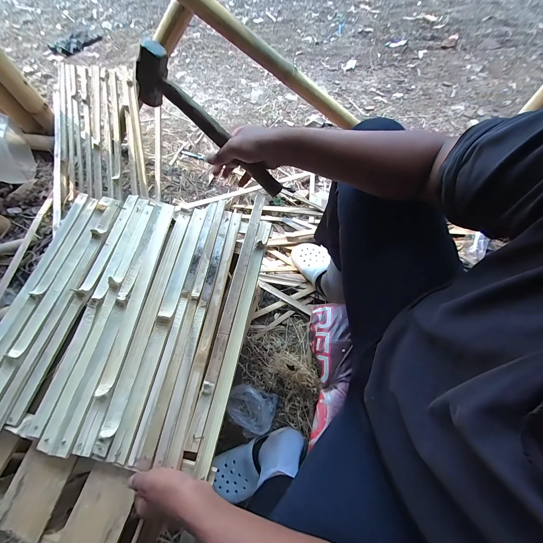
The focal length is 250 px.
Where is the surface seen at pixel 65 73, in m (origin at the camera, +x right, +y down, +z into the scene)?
(-0.713, -0.687, 0.881)

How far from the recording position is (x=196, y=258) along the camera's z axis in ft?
1.815

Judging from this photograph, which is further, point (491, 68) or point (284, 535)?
point (491, 68)

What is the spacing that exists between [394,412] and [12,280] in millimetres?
1193

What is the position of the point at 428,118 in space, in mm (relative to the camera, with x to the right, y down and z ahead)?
(762, -744, 1239)

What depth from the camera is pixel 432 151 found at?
0.364 m

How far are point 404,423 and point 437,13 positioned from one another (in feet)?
7.722

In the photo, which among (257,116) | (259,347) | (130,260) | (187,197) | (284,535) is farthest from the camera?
(257,116)

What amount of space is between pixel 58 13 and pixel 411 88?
2309mm

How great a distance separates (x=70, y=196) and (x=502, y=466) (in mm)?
1369

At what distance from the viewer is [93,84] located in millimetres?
851

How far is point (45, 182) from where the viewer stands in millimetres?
1053

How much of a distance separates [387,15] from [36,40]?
7.120 ft

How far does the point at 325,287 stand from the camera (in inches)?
30.78

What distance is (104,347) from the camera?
478 mm

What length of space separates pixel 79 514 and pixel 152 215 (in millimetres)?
553

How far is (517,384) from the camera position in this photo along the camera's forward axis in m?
0.181

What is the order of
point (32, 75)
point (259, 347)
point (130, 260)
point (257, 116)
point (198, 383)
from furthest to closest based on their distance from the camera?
point (32, 75)
point (257, 116)
point (259, 347)
point (130, 260)
point (198, 383)

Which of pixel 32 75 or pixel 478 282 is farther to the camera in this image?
pixel 32 75

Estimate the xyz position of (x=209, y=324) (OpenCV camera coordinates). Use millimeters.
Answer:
(-121, 104, 497)

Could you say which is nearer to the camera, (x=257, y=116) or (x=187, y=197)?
(x=187, y=197)

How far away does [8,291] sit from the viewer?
85.3 centimetres

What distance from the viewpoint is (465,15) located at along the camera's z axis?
1551mm
